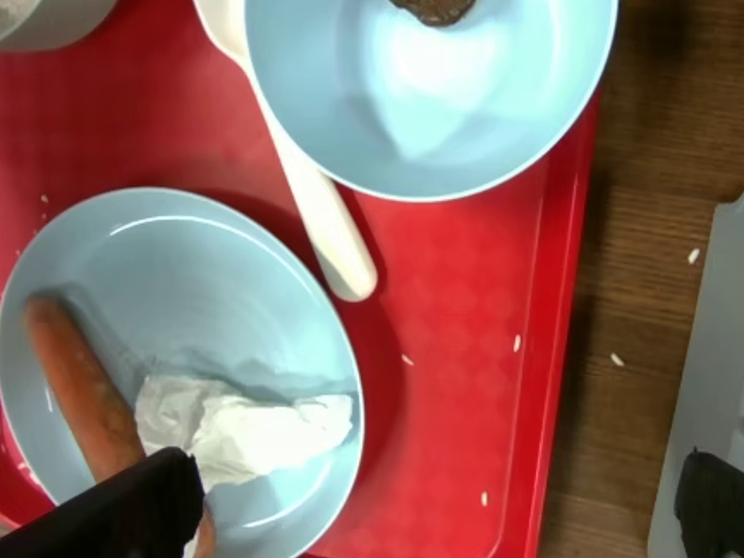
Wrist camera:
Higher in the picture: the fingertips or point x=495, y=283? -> point x=495, y=283
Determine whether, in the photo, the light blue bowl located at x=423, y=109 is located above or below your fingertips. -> above
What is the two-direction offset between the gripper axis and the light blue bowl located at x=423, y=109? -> left 0.005m; up 0.039m
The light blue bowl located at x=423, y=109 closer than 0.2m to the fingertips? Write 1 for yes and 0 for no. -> 1
